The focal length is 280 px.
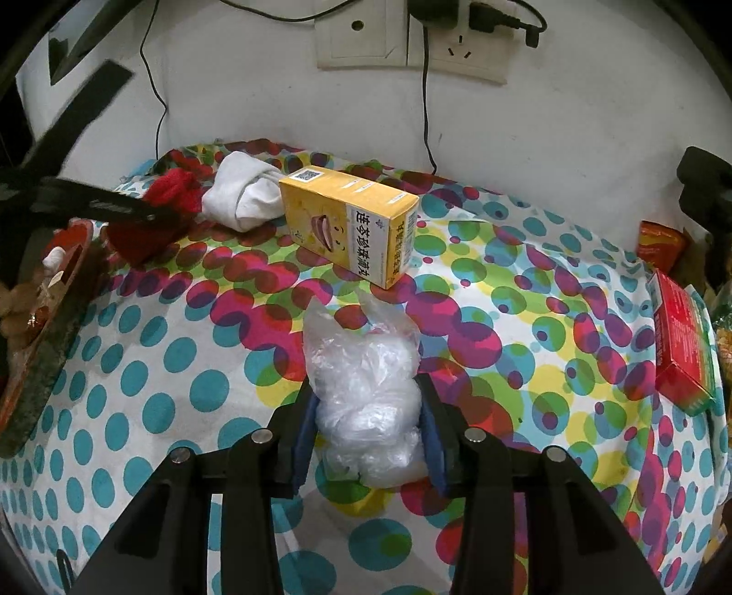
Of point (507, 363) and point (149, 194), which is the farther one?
point (149, 194)

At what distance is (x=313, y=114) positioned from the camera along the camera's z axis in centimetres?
23.1

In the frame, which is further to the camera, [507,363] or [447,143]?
[447,143]

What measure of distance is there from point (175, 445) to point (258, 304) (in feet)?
0.310

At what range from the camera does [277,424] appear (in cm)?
8.4

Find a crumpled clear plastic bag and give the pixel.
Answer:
[366, 389]

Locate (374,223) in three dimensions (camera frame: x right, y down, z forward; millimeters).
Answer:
(4, -43, 135)

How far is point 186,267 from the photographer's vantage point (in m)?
0.184

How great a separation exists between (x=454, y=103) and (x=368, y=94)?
7.8 cm

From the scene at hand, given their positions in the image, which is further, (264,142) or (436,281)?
(264,142)

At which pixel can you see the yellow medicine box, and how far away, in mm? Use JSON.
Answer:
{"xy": [352, 229], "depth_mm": 147}

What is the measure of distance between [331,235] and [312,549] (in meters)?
0.162

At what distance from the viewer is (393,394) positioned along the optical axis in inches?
3.65

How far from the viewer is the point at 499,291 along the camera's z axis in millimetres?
163

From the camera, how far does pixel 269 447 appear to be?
0.071m

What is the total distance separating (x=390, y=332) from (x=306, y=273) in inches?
3.07

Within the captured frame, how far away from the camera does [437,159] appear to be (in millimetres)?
232

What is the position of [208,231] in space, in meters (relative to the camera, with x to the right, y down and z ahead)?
(-0.138, -0.069, 0.213)

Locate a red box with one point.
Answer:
(682,339)

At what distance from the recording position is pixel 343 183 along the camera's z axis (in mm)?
150
